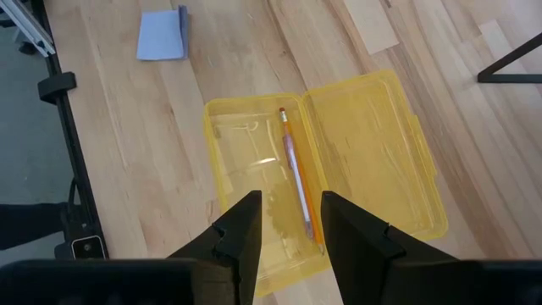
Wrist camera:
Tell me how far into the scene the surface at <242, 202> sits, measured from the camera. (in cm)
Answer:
9.2 cm.
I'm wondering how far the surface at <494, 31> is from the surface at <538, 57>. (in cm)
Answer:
5.8 cm.
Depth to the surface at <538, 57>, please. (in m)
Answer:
0.339 m.
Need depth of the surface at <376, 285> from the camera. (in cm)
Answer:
6.5 cm.
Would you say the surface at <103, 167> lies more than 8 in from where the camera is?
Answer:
Yep.
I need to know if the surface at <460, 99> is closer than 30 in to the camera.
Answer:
Yep.
